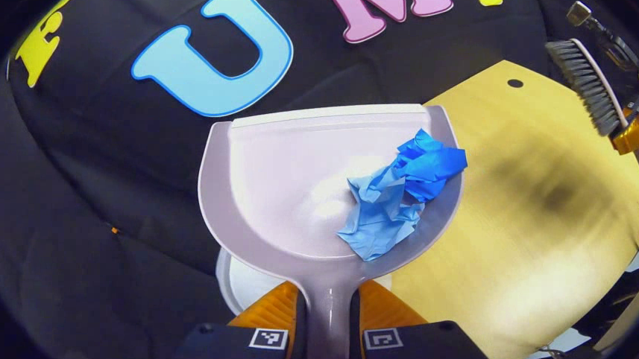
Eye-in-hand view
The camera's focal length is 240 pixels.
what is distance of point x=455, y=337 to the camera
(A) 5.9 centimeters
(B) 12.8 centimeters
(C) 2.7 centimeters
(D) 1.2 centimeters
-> (A)
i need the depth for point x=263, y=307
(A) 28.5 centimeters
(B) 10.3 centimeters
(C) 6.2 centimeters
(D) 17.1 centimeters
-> (B)
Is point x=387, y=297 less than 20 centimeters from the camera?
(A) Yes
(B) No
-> (A)
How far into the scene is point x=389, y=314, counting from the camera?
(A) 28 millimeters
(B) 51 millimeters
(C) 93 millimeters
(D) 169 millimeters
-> (C)
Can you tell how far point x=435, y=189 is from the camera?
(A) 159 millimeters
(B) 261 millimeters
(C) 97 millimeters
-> (A)
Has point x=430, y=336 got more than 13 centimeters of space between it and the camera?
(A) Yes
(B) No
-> (B)
